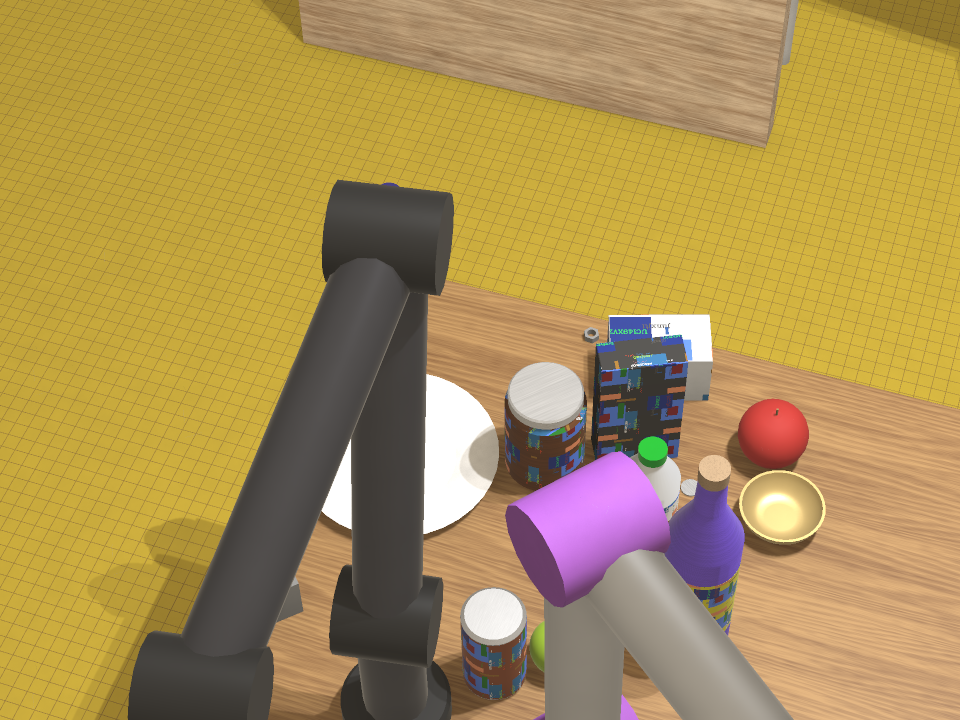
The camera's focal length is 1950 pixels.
- What's the z-distance of the jar at pixel (544,424) from the camera?
A) 1.4 m
B) 2.1 m
- B
- Please identify which of the point at (478,316) and the point at (400,483) is nearest the camera.
A) the point at (478,316)
B) the point at (400,483)
- B
- Estimate how far from the lens the point at (252,497) is.
A) 0.9 m
B) 1.5 m
- B
- How far off is the point at (897,595) from whoever took this picture?
A) 1.2 m
B) 2.1 m
- B
- Distance, the point at (478,316) to the can at pixel (494,643)?
A) 0.5 m
B) 1.0 m
- A
